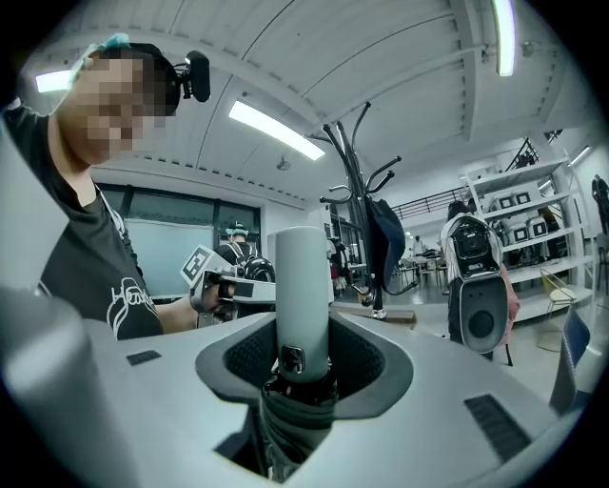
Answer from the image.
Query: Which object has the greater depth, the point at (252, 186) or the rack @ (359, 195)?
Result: point at (252, 186)
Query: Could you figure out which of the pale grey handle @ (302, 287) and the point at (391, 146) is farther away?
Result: point at (391, 146)
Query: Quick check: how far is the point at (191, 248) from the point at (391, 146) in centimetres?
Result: 380
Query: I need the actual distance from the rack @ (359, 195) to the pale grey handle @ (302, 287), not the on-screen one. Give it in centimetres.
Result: 44
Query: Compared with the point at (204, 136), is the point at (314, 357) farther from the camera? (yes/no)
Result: no
